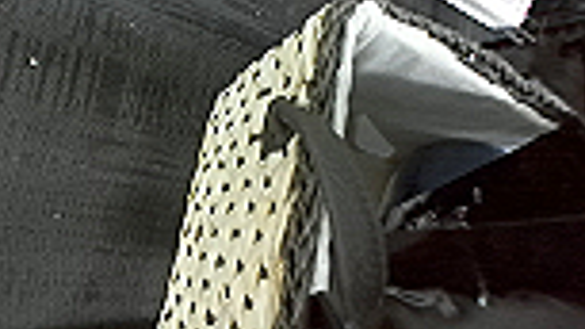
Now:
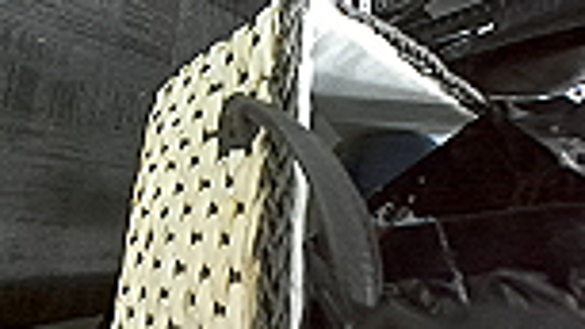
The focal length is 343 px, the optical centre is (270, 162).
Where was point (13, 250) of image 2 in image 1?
[89, 287]
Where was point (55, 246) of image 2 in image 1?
[135, 283]
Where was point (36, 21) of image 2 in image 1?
[126, 1]
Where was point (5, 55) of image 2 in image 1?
[88, 45]
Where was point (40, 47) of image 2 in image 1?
[128, 35]
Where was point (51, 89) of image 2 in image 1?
[139, 88]
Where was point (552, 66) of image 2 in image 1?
out of view
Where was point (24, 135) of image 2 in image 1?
[107, 146]
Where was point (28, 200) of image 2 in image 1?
[108, 227]
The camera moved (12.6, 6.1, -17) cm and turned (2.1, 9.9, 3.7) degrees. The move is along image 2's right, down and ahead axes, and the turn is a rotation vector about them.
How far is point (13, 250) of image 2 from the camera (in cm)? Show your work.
Match in image 1: (89, 287)
Lens distortion: small
With the camera's turn undone = (89, 287) rotated by (-2.1, -9.9, -3.7) degrees = (11, 332)
Disparity in y = 332 - 250 = 82 px
Pixels from centre = 332 - 162 = 170 px
Depth = (focal length * move down - pixels from centre * move ahead) / disparity = (343 * 6.1 - 170 * (-17)) / 82 = (2092.3 - (-2890)) / 82 = 4982.3 / 82 = 60.8 cm
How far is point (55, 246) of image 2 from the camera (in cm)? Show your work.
Match in image 1: (135, 283)
Lens distortion: small
With the camera's turn undone = (135, 283) rotated by (-2.1, -9.9, -3.7) degrees = (68, 320)
Disparity in y = 320 - 246 = 74 px
Pixels from centre = 320 - 162 = 158 px
Depth = (focal length * move down - pixels from centre * move ahead) / disparity = (343 * 6.1 - 158 * (-17)) / 74 = (2092.3 - (-2686)) / 74 = 4778.3 / 74 = 64.6 cm
